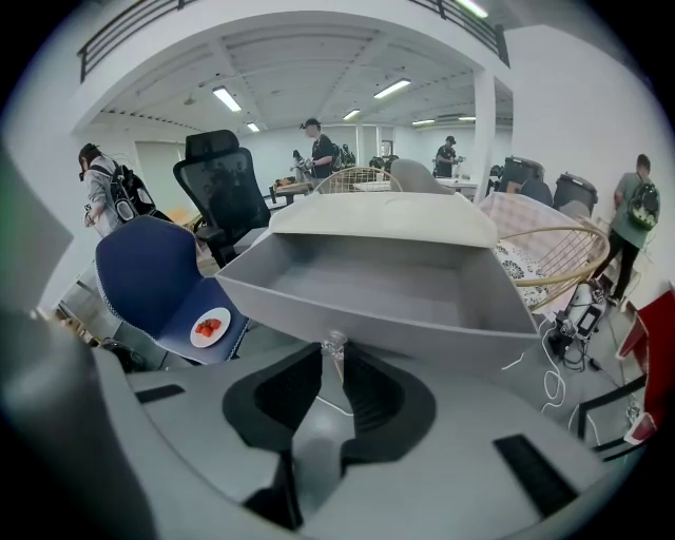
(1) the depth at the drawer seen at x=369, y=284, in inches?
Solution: Roughly 6.7in from the viewpoint.
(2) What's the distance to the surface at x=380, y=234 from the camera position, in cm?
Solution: Maybe 13.7cm.
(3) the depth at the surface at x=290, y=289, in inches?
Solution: 7.0in or so.
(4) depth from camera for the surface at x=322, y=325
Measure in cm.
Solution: Around 11.3cm.
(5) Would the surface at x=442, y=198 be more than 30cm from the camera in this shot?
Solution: no
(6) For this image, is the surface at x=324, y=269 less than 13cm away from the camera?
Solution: no
